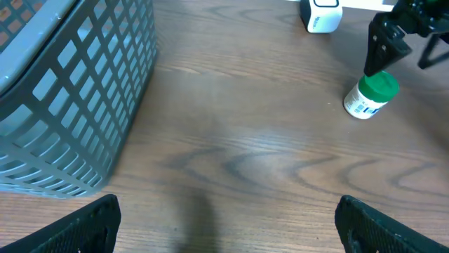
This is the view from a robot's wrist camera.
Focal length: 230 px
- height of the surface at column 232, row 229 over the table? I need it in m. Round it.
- 0.00 m
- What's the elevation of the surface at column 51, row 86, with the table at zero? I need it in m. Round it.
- 0.23 m
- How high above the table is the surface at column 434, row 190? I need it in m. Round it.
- 0.00 m
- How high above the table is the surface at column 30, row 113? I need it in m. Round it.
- 0.23 m
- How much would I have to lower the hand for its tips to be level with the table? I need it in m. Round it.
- 0.29 m
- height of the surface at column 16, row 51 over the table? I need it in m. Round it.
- 0.28 m
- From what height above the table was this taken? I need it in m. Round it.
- 0.38 m
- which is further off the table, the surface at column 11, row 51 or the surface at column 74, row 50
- the surface at column 11, row 51
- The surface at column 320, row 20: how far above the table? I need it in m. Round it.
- 0.05 m
